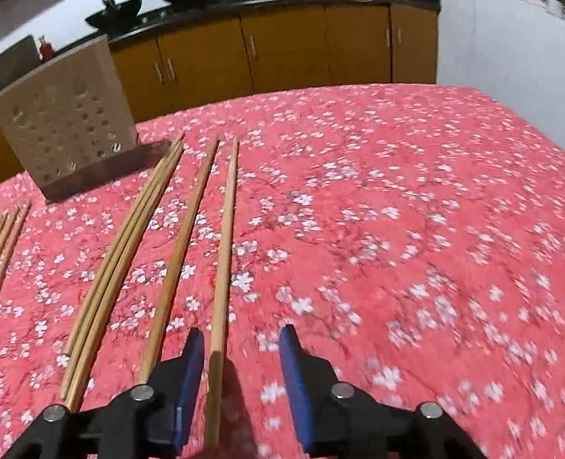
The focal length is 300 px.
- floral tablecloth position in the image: x=412, y=235
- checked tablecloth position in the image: no checked tablecloth in view
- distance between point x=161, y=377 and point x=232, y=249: 11.3 centimeters
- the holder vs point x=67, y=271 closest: point x=67, y=271
